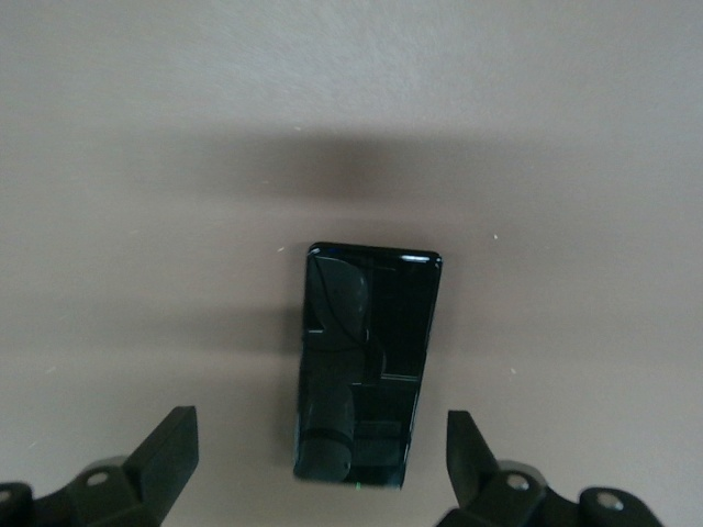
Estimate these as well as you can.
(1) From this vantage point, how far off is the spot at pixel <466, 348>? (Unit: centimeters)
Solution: ~25.0 cm
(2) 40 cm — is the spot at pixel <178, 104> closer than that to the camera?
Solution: yes
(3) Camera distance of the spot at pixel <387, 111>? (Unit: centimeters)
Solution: ~20.2 cm
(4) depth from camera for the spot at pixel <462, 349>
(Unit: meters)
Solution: ~0.250 m
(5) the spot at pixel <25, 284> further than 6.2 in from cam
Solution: yes
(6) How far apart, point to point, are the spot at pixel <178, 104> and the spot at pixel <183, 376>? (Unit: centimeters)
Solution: ~15.3 cm
